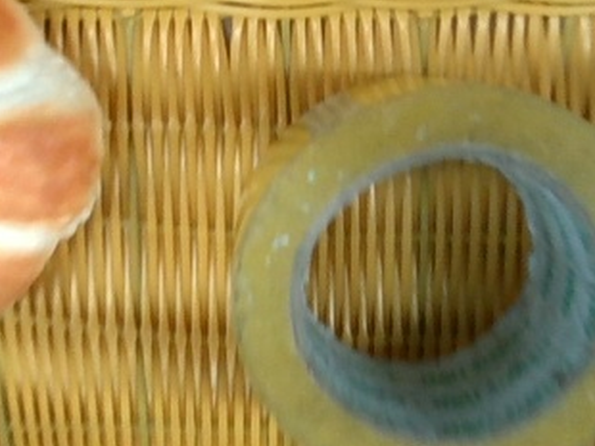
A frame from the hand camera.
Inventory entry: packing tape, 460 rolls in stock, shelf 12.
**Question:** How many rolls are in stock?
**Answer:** There are 460 rolls in stock.

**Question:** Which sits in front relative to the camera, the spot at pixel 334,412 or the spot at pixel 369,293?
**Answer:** The spot at pixel 334,412.

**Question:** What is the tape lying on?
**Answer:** The tape is lying on a yellowish woven wicker surface.

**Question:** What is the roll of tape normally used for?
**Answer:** Sealing boxes and packages

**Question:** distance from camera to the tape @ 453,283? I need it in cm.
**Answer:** Approximately 24.5 centimeters.

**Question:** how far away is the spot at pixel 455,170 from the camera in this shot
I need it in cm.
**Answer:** Approximately 23.7 centimeters.

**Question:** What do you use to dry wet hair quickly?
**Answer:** A hair dryer

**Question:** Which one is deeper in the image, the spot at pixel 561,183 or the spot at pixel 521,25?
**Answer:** The spot at pixel 521,25.

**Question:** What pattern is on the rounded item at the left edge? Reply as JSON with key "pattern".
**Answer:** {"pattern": "stripes"}

